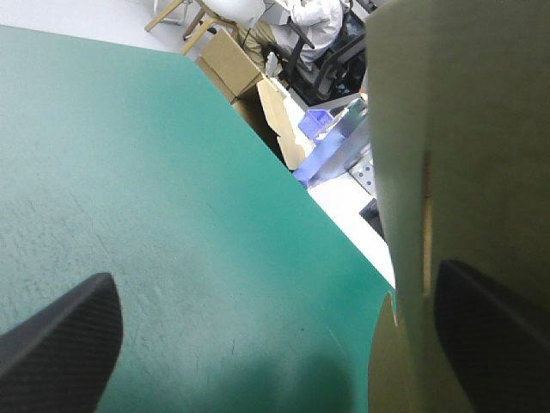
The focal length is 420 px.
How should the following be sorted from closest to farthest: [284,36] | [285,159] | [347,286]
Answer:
[347,286]
[285,159]
[284,36]

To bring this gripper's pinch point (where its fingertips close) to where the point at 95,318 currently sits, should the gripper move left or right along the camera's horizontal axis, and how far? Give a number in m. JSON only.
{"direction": "left", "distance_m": 0.044}

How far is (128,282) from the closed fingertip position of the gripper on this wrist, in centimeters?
35.5

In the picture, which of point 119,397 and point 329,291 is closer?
point 119,397

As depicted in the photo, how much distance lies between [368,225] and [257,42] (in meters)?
2.333

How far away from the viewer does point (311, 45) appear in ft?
10.193

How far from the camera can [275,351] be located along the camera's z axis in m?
0.508

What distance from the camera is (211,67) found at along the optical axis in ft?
4.246

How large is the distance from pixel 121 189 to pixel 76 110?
135 mm

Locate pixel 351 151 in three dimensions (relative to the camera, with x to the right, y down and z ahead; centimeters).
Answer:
(25.4, -10.8, 136.5)

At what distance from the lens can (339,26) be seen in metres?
3.208

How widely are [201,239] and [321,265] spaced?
248 millimetres

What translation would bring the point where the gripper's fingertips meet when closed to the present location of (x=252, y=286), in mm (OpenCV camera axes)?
(-27, 101, 440)

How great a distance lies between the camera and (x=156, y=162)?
1.980 ft

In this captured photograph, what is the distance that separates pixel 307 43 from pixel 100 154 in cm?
279.2

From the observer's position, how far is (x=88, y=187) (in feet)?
1.598

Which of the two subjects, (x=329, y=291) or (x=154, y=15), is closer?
(x=329, y=291)

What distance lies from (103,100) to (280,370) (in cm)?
44.0

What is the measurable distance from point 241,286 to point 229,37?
3.047 ft

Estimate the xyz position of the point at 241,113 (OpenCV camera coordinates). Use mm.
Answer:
(-92, -217, 1269)

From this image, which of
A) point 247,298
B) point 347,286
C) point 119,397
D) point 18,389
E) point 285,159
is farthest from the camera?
point 285,159

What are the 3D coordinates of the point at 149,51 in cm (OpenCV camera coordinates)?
(-23.8, -26.2, 83.4)

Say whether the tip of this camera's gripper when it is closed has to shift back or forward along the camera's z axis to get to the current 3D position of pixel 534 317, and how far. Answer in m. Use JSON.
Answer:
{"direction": "back", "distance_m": 0.035}

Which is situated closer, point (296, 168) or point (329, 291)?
point (329, 291)

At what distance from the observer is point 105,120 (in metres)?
0.589

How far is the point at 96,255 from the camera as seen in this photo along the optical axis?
43.2 cm

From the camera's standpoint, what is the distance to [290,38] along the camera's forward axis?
322.5 cm
